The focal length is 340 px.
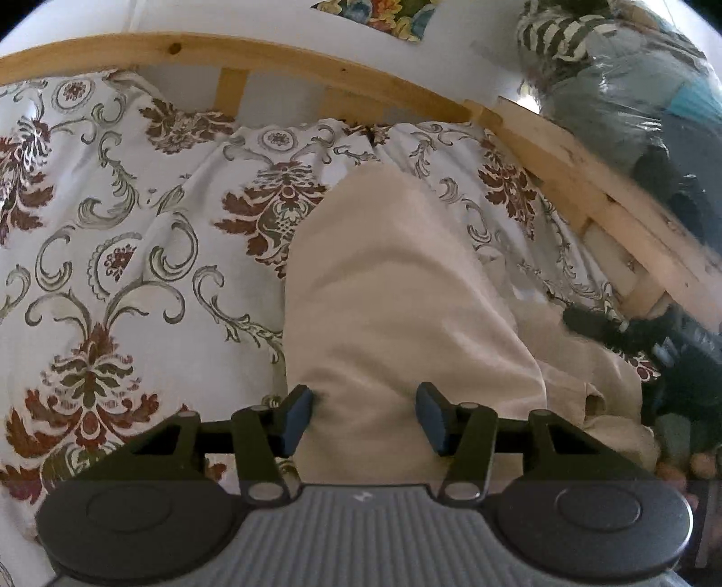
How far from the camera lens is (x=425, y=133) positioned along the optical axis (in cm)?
51.9

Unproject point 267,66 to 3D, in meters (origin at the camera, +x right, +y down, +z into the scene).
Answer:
(-0.156, -0.397, 0.417)

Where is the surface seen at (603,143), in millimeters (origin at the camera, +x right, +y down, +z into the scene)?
(405, -282, 399)

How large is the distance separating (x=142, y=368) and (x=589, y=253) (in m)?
0.631

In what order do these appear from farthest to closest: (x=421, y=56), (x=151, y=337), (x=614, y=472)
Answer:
1. (x=421, y=56)
2. (x=151, y=337)
3. (x=614, y=472)

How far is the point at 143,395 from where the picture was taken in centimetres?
18.0

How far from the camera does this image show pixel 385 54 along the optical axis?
0.518 m

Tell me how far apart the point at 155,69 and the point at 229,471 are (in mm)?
552

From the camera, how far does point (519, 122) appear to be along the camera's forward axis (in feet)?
1.948

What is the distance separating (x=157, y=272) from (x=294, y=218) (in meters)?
0.158

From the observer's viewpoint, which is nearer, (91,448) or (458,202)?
(91,448)

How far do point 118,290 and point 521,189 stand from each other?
1.972 ft

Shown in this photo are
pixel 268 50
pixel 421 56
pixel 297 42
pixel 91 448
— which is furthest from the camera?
pixel 421 56

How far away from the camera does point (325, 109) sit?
1.695 feet

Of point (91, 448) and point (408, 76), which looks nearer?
point (91, 448)

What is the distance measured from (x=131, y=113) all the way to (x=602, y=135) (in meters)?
0.728

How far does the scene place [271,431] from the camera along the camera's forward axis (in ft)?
0.310

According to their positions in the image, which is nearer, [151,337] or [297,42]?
[151,337]

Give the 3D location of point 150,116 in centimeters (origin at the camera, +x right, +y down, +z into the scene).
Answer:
(-30.2, -27.8, 34.2)

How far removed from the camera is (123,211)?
0.879ft

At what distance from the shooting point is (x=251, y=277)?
286 mm

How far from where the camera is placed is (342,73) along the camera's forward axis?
0.471 meters

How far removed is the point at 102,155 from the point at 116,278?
208mm
